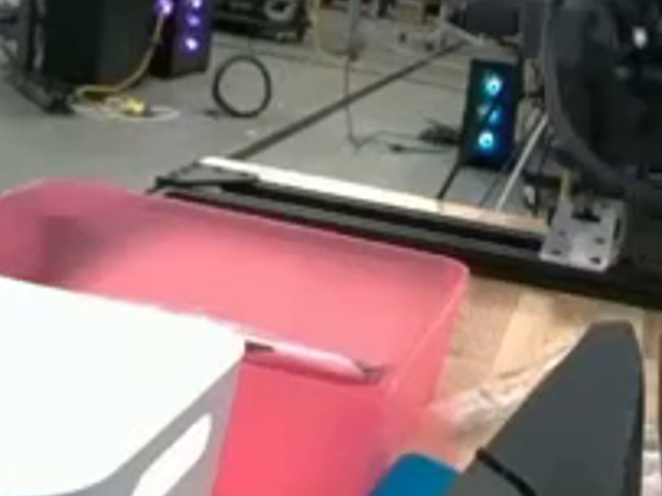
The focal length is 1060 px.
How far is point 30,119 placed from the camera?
323.1 centimetres

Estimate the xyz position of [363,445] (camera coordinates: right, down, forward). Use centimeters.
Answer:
(1.4, 7.3, 40.6)

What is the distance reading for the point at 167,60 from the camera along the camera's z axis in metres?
3.904

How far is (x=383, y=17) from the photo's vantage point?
14.115 feet

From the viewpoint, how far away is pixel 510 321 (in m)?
0.544

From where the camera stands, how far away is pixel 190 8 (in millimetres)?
3858

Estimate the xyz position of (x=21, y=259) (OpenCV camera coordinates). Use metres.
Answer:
(-0.149, 0.004, 0.566)

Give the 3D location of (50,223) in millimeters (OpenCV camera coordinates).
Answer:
(-139, -14, 582)

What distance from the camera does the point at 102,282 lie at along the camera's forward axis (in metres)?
0.566

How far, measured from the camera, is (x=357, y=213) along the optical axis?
2.255ft

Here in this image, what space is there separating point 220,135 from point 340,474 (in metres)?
2.904

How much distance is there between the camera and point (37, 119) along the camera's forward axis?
323.0 centimetres

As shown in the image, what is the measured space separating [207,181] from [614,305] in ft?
0.897

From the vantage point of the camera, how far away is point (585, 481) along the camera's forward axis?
2.81 inches
